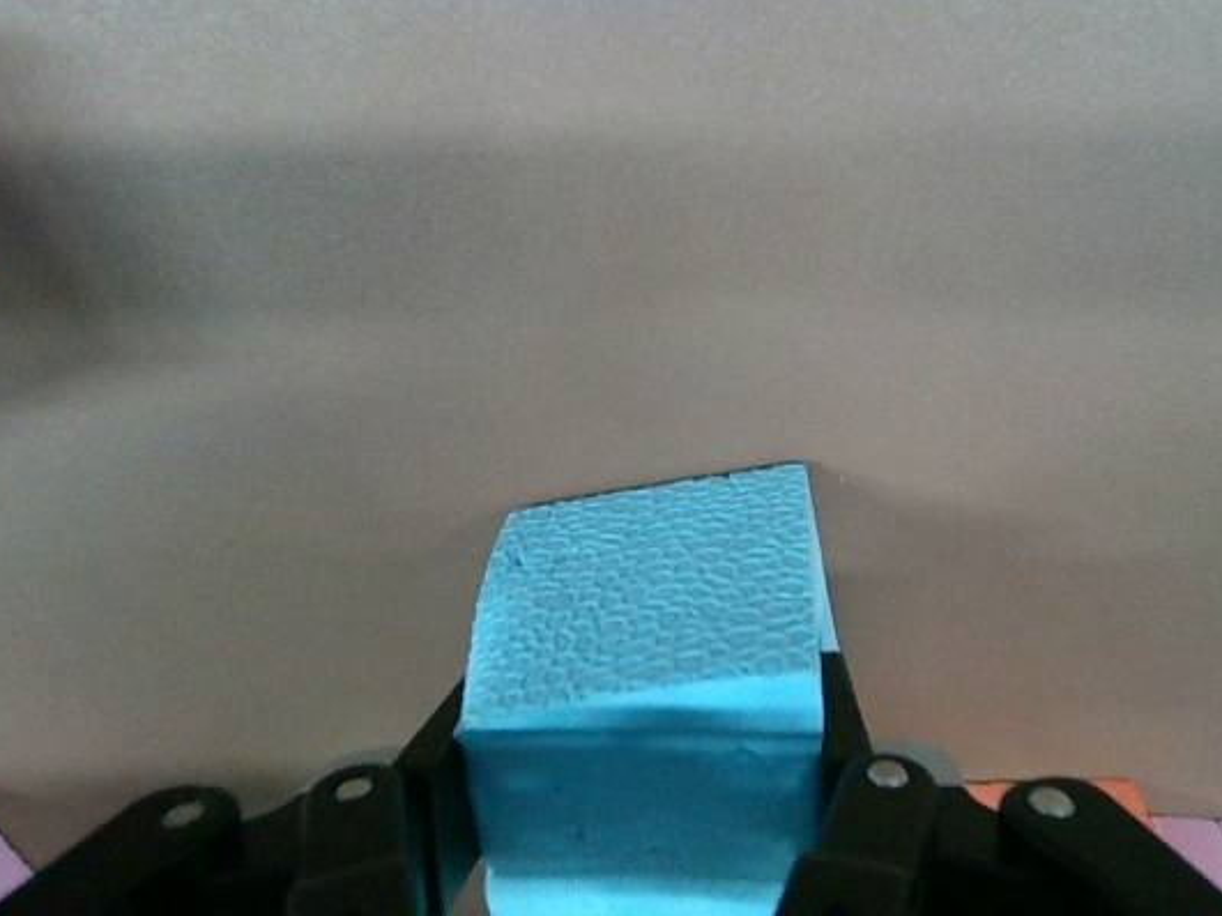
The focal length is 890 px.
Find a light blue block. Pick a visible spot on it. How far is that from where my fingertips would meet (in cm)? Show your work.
Where the fingertips would meet: pixel (658, 691), depth ≈ 16.4 cm
Light blue block: pixel (643, 733), depth ≈ 12.1 cm
Forward = object depth − fingertip depth = 12.1 − 16.4 = -4.3 cm
Right of the fingertips ≈ 0.1 cm
Down from the fingertips ≈ -1.0 cm
Distance = √(forward² + right² + down²) = √((-4.3)² + 0.1² + (-1.0)²) = 4.4 cm
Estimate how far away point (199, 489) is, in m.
0.182
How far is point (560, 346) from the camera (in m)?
0.168
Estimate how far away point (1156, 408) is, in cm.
16.6
